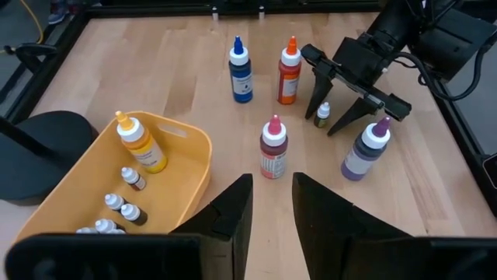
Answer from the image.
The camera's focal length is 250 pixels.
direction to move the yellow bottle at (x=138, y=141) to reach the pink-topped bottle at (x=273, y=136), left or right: right
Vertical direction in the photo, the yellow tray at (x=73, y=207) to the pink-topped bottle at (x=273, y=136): up.
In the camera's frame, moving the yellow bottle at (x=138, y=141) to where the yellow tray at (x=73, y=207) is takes 2.9 in to the left, 3.1 in down and 0.4 in back.
